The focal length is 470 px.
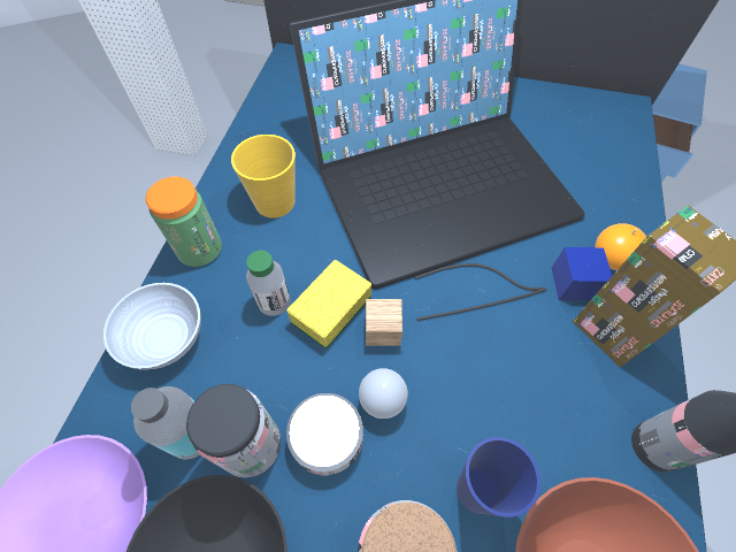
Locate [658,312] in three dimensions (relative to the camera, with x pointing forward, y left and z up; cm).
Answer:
(49.1, -30.7, -3.8)

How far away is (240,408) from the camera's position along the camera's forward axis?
0.435 metres

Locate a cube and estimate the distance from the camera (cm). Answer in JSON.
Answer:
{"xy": [383, 321], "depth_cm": 57.1}

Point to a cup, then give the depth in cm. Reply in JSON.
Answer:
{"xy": [499, 478], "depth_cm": 50.2}

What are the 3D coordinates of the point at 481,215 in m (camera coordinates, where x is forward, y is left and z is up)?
(0.698, -0.170, 0.091)

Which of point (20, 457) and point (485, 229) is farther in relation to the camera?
point (20, 457)

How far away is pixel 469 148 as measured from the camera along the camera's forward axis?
0.768m

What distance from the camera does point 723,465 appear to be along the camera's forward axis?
1266mm

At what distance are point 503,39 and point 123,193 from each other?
5.047ft

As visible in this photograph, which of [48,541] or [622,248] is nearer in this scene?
[48,541]

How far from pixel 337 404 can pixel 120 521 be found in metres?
0.258

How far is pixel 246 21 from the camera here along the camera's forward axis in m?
2.342

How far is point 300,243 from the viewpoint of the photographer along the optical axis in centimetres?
68.5

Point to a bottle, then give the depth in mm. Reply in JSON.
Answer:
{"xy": [267, 283], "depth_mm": 560}

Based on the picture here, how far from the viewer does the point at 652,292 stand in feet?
1.589

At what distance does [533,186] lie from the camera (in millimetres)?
727

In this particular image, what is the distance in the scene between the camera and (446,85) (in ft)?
2.396

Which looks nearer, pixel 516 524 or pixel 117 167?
pixel 516 524

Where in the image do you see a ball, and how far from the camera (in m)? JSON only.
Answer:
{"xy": [383, 393], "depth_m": 0.514}

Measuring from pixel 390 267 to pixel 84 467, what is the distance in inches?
17.12

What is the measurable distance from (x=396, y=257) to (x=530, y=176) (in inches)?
10.51
